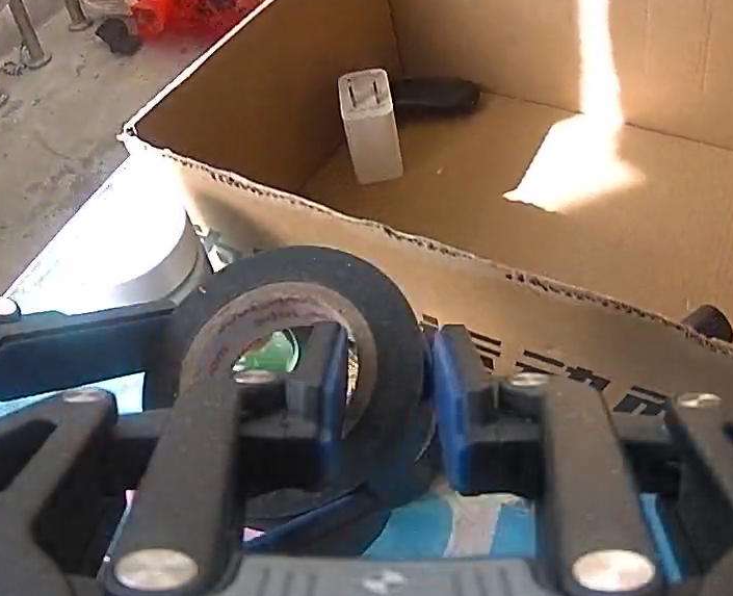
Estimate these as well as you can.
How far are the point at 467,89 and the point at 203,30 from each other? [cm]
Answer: 116.3
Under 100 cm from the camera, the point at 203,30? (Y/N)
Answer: N.
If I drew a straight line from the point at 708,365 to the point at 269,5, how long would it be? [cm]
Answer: 27.8
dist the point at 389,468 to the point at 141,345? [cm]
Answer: 6.3
